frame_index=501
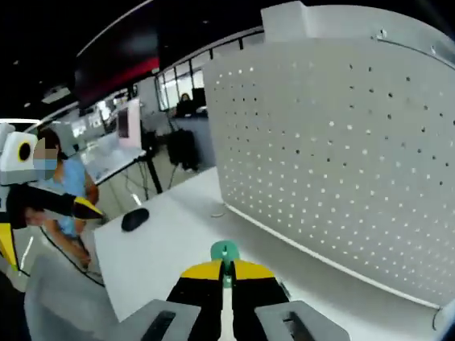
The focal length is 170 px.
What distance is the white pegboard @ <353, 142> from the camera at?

Around 17.2 centimeters

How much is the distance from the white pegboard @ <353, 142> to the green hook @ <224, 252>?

Around 19.8 centimeters

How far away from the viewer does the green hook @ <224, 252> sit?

Around 12.7 centimeters

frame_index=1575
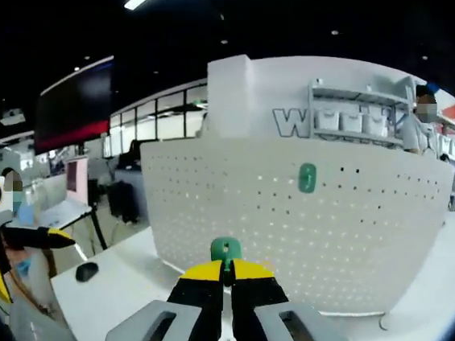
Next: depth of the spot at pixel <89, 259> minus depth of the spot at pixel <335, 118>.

Around -126.3 centimeters

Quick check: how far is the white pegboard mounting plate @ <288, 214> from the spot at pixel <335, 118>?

Around 195.5 centimeters

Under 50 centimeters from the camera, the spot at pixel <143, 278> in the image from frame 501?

Yes

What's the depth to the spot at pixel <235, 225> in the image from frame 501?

Around 40.3 centimeters

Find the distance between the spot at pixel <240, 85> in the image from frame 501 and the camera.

Around 27.4 centimeters

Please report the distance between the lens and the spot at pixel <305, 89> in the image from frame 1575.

Around 224.7 centimeters

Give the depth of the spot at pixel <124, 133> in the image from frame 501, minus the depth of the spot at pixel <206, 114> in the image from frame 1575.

-194.4 centimeters

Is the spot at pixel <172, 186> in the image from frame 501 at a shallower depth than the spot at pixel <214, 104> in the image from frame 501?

No

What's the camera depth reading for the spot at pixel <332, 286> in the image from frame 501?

Around 21.3 centimeters

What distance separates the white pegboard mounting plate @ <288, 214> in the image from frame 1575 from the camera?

Around 25.7 centimeters

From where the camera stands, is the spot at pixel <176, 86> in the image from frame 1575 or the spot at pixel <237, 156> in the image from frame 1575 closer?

The spot at pixel <237, 156> in the image from frame 1575

